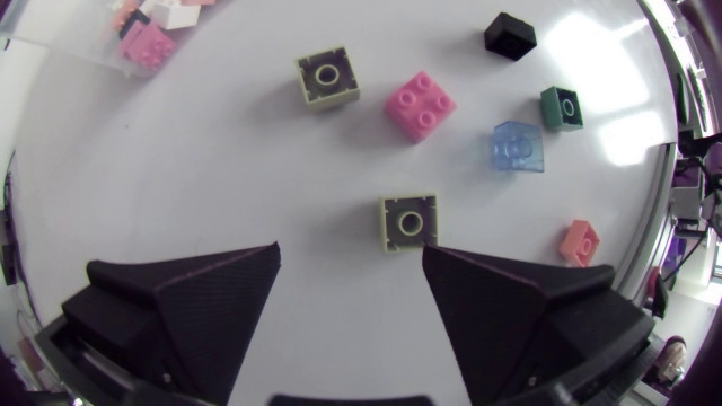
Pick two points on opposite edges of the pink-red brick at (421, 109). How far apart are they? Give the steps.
Actual size ~ 3.1 cm
Endpoints: (399, 87), (438, 126)
Apparent size = sqrt((438 - 399)**2 + (126 - 87)**2) = 55 px
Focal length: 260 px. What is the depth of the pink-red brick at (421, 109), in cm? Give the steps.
Depth = focal length * actual size / apparent size = 260 * 3.1 / 55 = 14.7 cm
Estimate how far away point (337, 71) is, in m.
0.138
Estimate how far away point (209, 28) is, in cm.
16.0
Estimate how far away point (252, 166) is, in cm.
15.9
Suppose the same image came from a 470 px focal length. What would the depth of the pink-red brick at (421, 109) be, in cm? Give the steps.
Depth = focal length * actual size / apparent size = 470 * 3.1 / 55 = 26.5 cm
